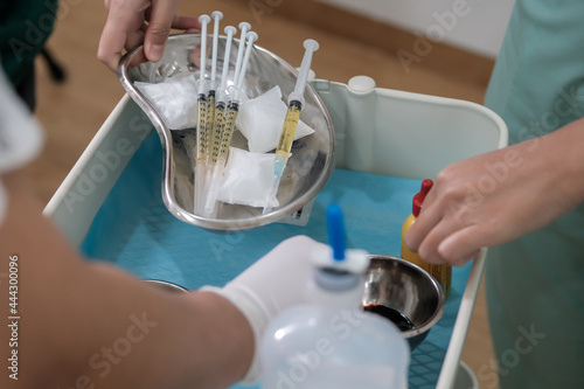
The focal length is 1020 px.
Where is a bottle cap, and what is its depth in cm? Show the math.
Position in the image: (338, 257)
Edges: (333, 205), (340, 290)
Apparent size = √((340 − 333)² + (290 − 205)²) = 85 px
Actual size ≈ 5.3 cm
Distance = focal length × actual size / apparent size = 1020 × 5.3 / 85 = 63.6 cm
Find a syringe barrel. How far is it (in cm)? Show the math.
Position in the image: (289, 130)
Edges: (282, 155), (297, 101)
Apparent size = √((297 − 282)² + (155 − 101)²) = 56 px
Actual size ≈ 5.0 cm
Distance = focal length × actual size / apparent size = 1020 × 5.0 / 56 = 91.1 cm
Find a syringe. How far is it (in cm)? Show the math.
Position in the image: (201, 120)
Edges: (199, 212), (203, 15)
Apparent size = √((203 − 199)² + (212 − 15)²) = 197 px
Actual size ≈ 17.3 cm
Distance = focal length × actual size / apparent size = 1020 × 17.3 / 197 = 89.6 cm
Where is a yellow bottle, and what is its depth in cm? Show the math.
Position in the image: (414, 256)
Edges: (422, 181), (445, 294)
Apparent size = √((445 − 422)² + (294 − 181)²) = 115 px
Actual size ≈ 9.6 cm
Distance = focal length × actual size / apparent size = 1020 × 9.6 / 115 = 85.1 cm
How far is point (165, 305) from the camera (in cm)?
64.2
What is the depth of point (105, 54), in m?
0.92
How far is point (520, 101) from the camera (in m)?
0.98
